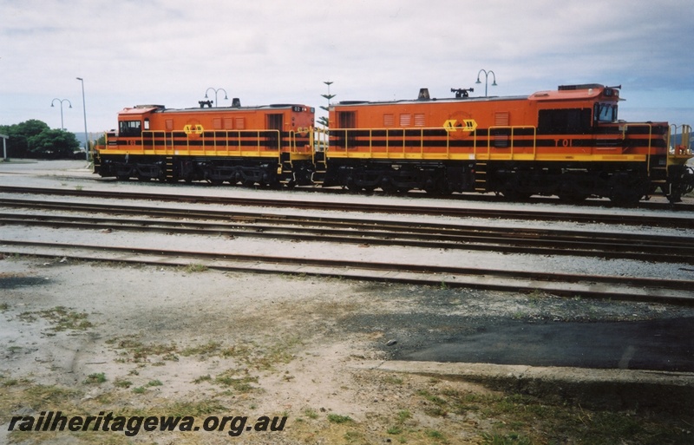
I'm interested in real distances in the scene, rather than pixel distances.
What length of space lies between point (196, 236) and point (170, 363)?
26.7 ft

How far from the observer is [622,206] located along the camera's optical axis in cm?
1811

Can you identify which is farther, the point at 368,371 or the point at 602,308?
the point at 602,308

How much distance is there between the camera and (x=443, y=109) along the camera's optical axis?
67.8 feet

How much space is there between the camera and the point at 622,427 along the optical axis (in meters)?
4.58

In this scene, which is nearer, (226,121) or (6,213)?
(6,213)

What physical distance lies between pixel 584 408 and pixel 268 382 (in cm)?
284

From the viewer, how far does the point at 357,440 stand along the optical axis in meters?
4.36

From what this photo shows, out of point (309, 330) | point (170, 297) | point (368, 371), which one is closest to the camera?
point (368, 371)

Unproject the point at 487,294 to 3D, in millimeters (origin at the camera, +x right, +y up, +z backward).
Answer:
(2147, -1097, -8750)

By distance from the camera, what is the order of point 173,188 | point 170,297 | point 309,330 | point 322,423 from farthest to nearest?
point 173,188, point 170,297, point 309,330, point 322,423

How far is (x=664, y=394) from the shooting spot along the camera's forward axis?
4867mm

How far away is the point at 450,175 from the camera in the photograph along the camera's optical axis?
68.0 feet

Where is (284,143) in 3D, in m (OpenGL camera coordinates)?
(-2.70, 3.39, -24.67)

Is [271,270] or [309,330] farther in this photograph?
[271,270]

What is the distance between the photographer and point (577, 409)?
16.2 ft

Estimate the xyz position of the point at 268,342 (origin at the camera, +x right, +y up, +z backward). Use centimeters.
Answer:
(-91, -138, -663)

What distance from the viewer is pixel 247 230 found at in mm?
14234

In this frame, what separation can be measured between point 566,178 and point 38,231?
620 inches

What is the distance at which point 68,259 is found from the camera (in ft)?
36.9

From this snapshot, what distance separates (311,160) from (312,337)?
1871cm

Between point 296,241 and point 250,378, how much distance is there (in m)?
7.58

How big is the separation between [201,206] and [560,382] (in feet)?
49.3
